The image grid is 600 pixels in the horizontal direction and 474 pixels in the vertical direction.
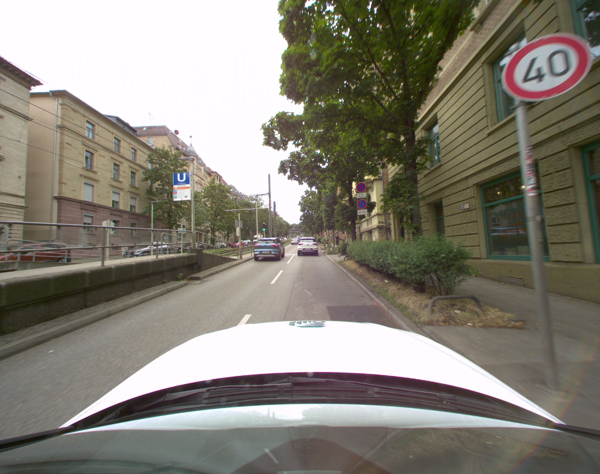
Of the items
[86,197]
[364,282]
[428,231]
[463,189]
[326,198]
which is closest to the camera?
[364,282]

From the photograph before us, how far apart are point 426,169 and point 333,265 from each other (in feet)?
26.1

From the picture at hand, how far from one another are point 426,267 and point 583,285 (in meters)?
3.27

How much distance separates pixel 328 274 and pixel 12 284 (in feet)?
26.1

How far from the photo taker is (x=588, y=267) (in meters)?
4.21

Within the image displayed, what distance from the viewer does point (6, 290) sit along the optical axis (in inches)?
129

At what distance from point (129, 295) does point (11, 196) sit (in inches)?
897

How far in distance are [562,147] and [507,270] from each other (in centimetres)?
299

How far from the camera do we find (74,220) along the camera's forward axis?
73.5 ft

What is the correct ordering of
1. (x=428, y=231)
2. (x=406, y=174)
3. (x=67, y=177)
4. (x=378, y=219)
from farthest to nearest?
(x=67, y=177) → (x=378, y=219) → (x=428, y=231) → (x=406, y=174)

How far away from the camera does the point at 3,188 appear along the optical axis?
17310 mm

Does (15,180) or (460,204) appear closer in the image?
(460,204)

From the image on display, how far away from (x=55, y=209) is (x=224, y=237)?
1232 inches

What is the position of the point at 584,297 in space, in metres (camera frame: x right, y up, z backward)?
(5.36, -1.17, -4.28)

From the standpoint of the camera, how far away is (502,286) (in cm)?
564

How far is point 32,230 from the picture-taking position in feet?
69.5

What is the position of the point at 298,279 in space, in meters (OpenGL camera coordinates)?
(-0.21, -1.59, -8.31)

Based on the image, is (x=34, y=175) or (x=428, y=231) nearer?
(x=428, y=231)

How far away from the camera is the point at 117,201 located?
27892 millimetres

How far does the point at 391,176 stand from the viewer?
5037 millimetres

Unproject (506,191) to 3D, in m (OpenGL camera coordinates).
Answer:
(5.78, 1.25, -6.42)

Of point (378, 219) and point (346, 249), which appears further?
point (378, 219)

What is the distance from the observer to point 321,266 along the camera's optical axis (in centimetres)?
1192
